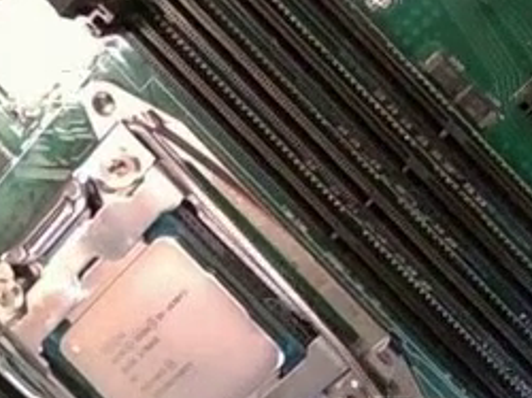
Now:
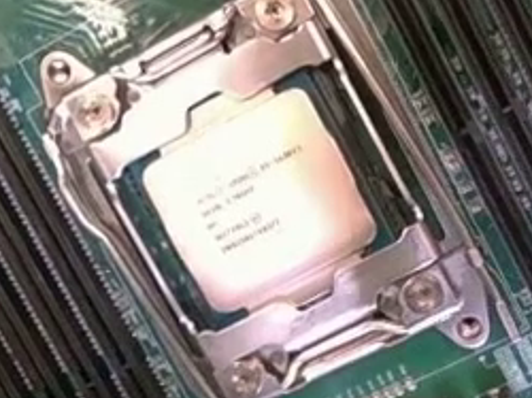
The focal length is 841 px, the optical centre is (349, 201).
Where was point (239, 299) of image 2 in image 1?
out of view
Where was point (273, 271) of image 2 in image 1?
out of view
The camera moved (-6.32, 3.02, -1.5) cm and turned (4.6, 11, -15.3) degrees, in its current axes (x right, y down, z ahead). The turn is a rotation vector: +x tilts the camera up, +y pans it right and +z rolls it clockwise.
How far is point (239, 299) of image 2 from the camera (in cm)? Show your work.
Same point in image 1: out of view, so can't triangulate
Depth ≈ 19.0 cm
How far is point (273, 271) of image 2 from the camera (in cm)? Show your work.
Same point in image 1: out of view, so can't triangulate
Depth ≈ 18.8 cm
